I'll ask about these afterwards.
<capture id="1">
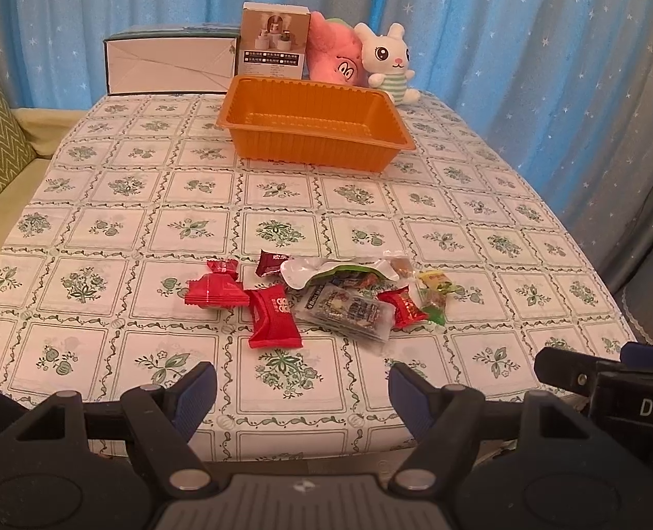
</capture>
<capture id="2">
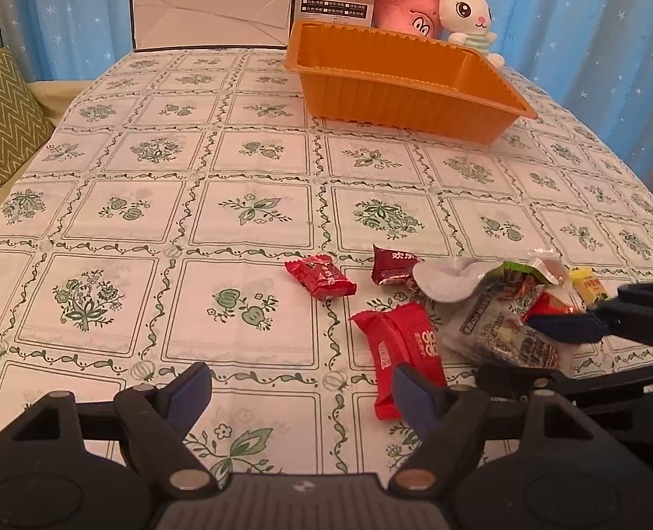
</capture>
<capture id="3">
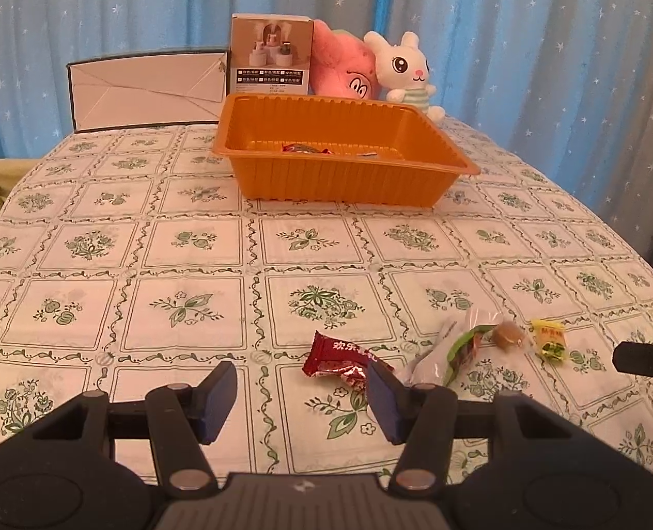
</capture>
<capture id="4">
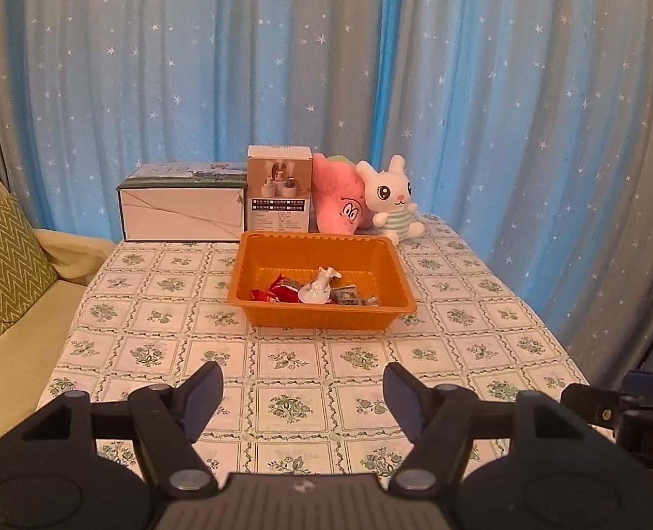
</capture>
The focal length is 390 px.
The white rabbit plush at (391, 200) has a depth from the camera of 0.81 m.
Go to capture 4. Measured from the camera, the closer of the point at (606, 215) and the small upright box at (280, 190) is the small upright box at (280, 190).
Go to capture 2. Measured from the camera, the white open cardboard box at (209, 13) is 0.52 m away.
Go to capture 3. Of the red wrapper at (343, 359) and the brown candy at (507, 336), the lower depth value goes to the red wrapper.
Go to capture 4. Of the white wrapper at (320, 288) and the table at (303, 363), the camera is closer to the table.
